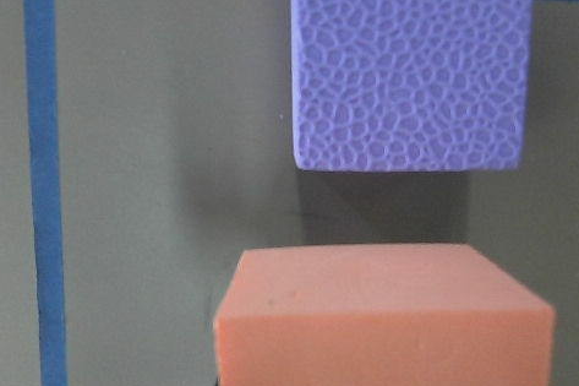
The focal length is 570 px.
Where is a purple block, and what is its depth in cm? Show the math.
Location: (411, 50)
Edges: (291, 55), (528, 55)
Size in the image = 528 - 291 = 237 px
Actual size ~ 5.9 cm
Depth = focal length * actual size / size in the image = 570 * 5.9 / 237 = 14.2 cm
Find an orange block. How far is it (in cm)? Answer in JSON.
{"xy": [381, 382], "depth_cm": 10.9}
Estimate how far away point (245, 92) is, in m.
0.204
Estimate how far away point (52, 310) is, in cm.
21.8
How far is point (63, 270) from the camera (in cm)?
21.4
